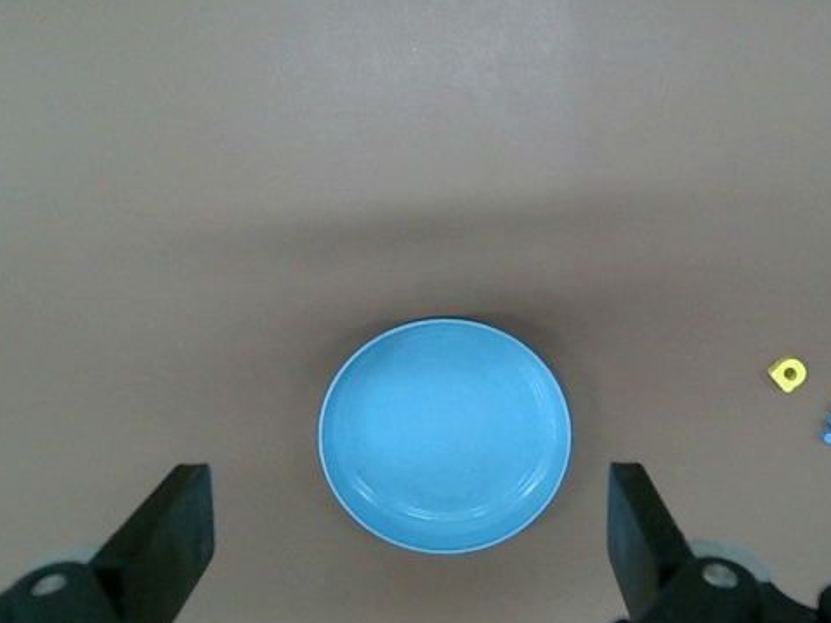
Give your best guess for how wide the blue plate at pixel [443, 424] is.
7.7 inches

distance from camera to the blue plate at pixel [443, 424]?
21.4 inches

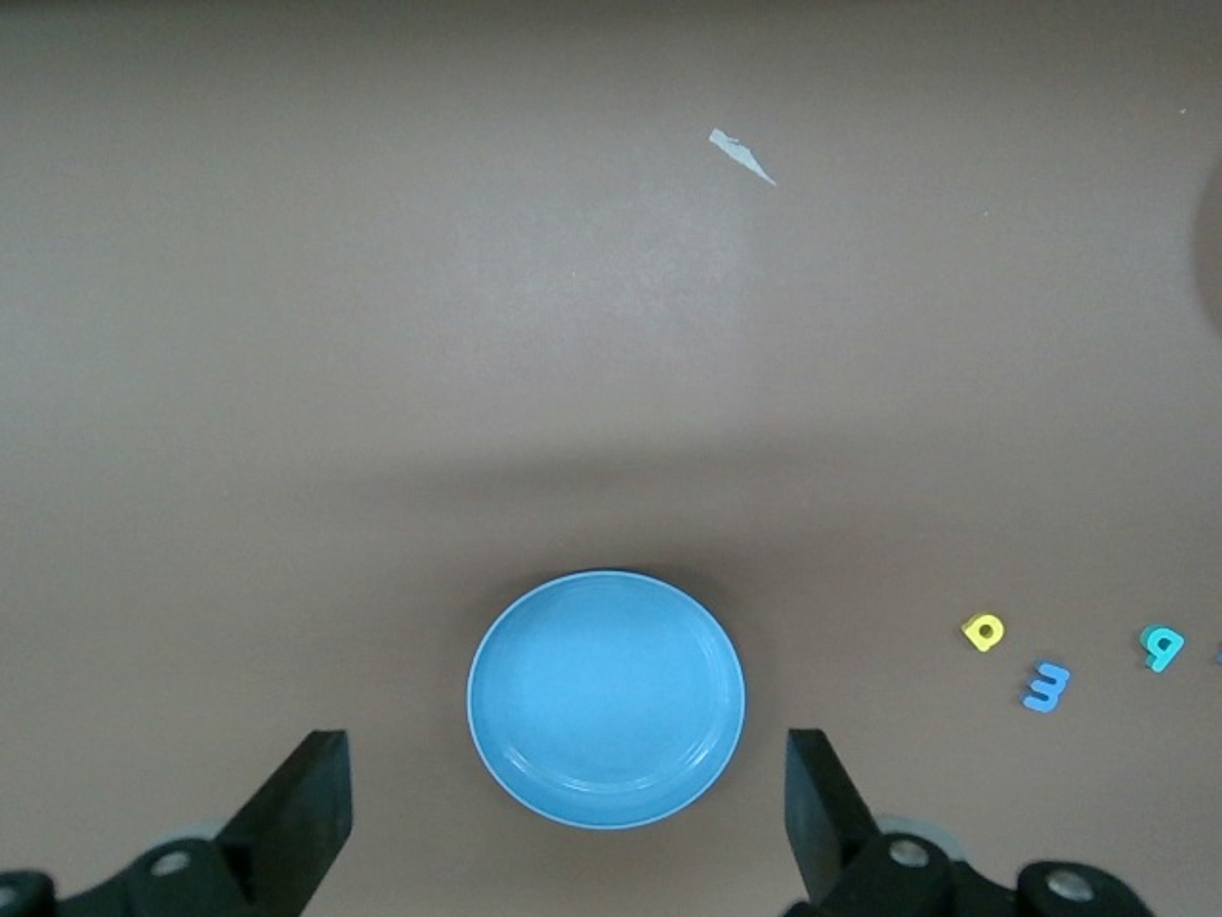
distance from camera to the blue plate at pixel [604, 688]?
21.4 inches

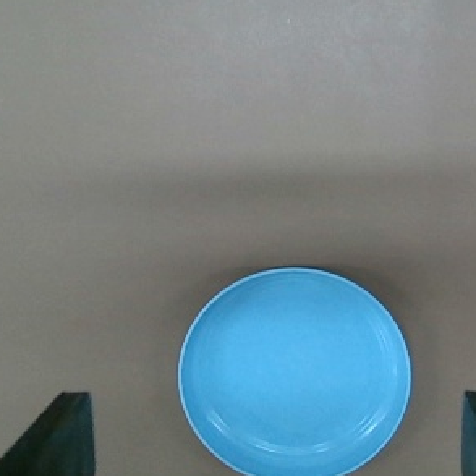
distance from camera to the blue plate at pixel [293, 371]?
21.7 inches

